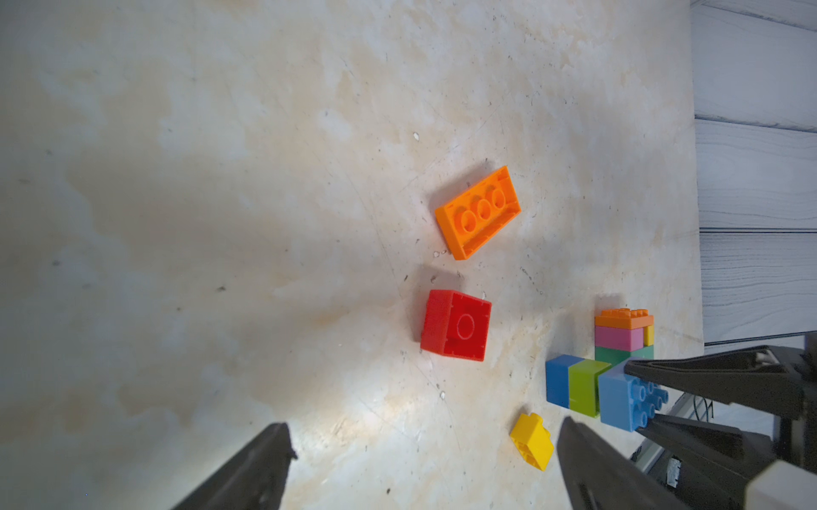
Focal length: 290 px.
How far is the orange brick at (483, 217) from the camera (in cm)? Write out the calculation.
Actual size ≈ 3.1 cm
Endpoints: (466, 191), (494, 234)
Apparent size = √((494 - 466)² + (234 - 191)²) = 51 px
Distance from the camera = focal length · actual size / apparent size = 290 · 3.1 / 51 = 17.6 cm
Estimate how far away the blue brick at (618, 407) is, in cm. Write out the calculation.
Actual size ≈ 3.7 cm
Endpoints: (607, 423), (640, 379)
Apparent size = √((640 - 607)² + (423 - 379)²) = 55 px
Distance from the camera = focal length · actual size / apparent size = 290 · 3.7 / 55 = 19.5 cm
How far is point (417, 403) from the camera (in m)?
0.160
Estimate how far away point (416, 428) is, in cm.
15.9
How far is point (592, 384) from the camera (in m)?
0.207
